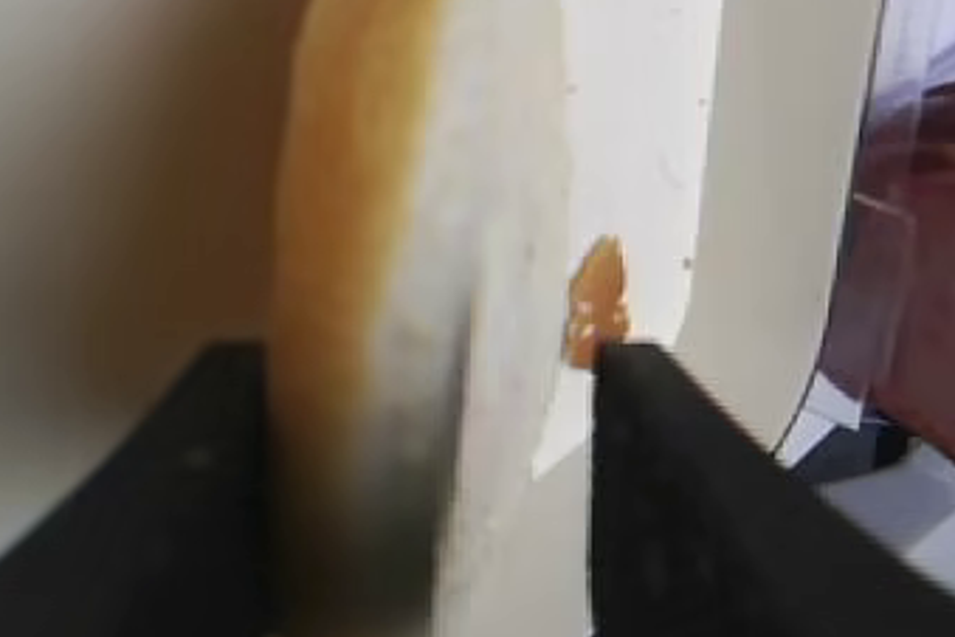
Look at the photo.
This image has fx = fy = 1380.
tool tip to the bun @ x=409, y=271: 2 centimetres.
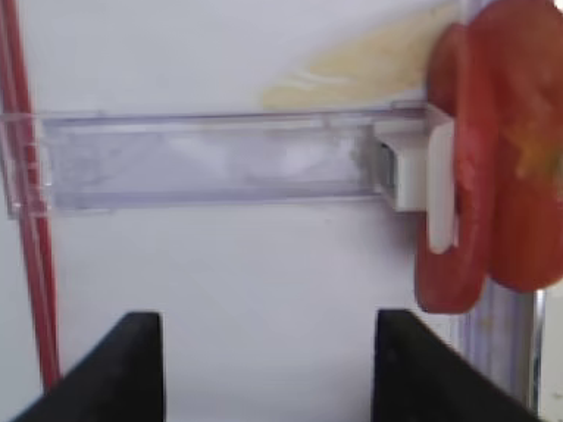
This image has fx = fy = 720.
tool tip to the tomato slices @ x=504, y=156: 13 centimetres.
